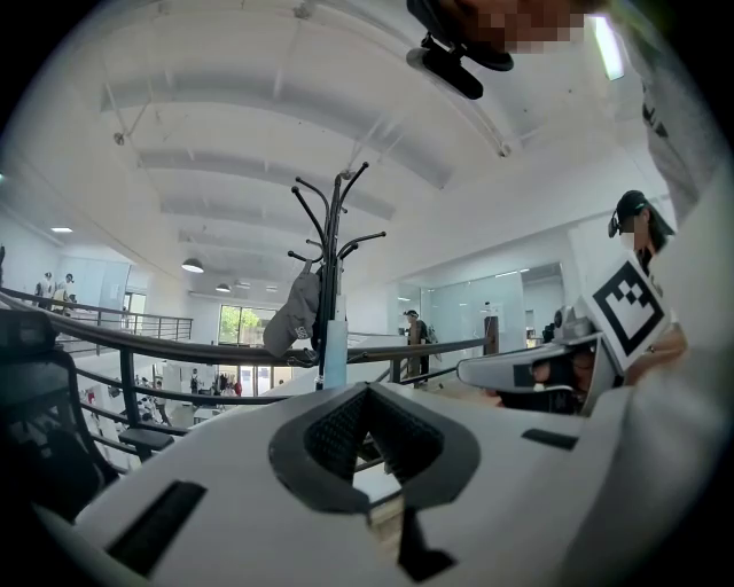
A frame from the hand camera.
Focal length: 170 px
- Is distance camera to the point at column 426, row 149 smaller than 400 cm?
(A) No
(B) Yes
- B
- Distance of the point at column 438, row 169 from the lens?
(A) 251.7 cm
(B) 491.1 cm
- A
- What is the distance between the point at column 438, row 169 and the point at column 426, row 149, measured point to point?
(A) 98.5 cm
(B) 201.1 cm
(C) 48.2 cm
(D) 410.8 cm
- C
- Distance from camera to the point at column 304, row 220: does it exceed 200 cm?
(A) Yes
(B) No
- A
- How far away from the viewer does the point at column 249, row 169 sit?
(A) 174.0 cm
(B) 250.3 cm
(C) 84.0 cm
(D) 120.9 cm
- B
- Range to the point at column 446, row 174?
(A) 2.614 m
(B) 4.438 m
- A
